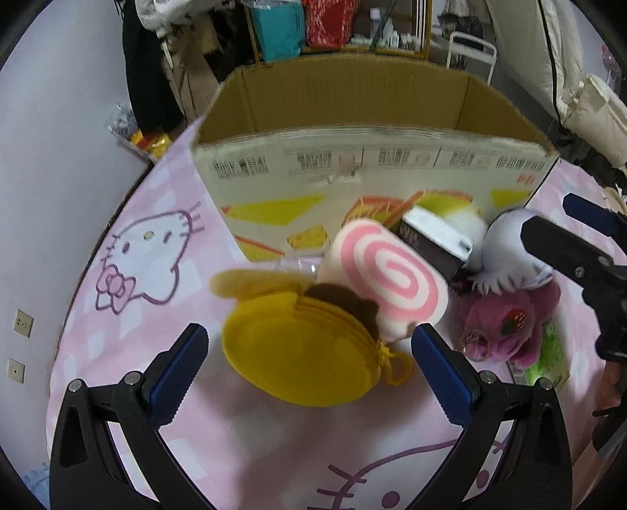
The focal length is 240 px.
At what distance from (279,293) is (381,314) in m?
0.053

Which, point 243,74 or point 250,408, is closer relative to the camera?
point 250,408

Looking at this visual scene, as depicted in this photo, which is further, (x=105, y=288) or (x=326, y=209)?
(x=105, y=288)

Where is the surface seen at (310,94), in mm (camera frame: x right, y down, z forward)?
(0, -155, 195)

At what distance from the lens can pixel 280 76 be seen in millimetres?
176

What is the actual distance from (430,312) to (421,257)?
0.111ft

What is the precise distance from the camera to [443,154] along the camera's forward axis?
10.2 cm

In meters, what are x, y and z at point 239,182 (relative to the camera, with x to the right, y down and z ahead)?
(-0.036, -0.037, 0.114)

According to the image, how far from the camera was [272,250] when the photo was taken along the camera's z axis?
0.579ft

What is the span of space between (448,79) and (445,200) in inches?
6.34

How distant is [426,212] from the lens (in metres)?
0.135

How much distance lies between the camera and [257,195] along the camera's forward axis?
0.124 metres

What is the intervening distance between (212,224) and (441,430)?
259mm

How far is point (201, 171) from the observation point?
4.14 inches

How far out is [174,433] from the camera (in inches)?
4.93

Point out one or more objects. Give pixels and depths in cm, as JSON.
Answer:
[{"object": "pink-and-white swirl cushion", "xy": [387, 278], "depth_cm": 12.5}, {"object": "yellow round pouch", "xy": [297, 353], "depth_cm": 10.1}]

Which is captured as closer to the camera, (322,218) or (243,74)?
(322,218)

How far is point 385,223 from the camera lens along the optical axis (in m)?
0.154
